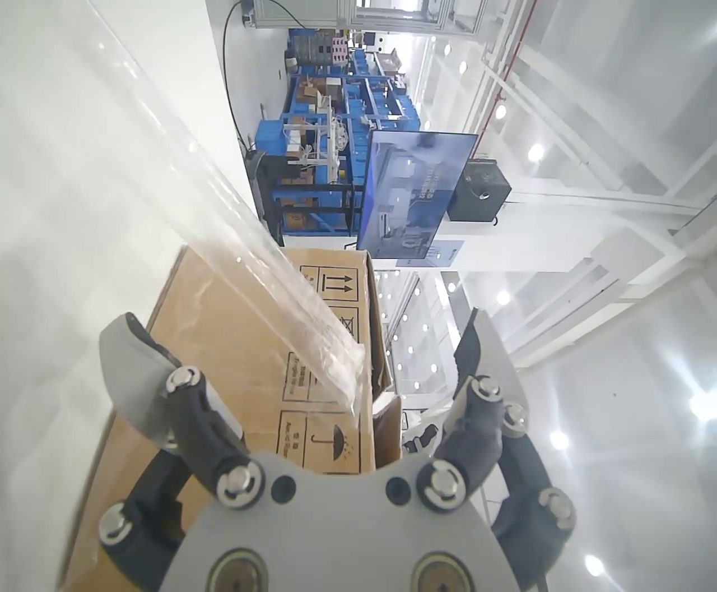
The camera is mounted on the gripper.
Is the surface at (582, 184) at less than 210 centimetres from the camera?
No

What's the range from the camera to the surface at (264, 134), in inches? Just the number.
103

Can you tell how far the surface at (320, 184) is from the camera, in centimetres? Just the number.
248

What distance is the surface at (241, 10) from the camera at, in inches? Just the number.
79

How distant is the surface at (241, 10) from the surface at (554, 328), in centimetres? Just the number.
571

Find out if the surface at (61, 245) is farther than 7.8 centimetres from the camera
Yes

